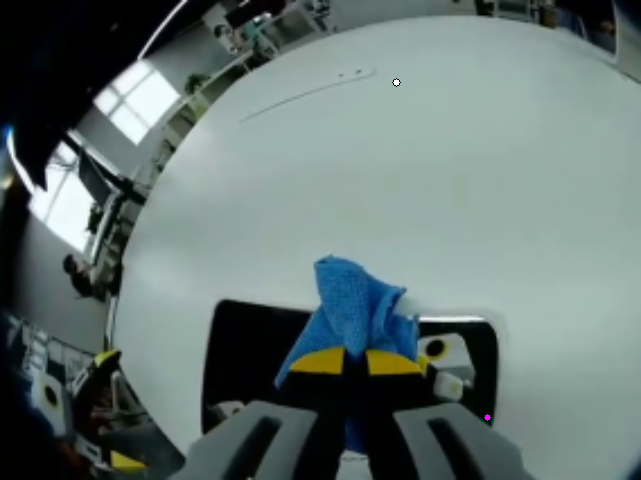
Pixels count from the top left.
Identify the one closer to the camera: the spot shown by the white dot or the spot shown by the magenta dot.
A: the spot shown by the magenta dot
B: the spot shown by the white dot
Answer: A
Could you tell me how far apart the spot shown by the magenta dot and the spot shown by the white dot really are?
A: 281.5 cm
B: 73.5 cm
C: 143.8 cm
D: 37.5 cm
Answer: D
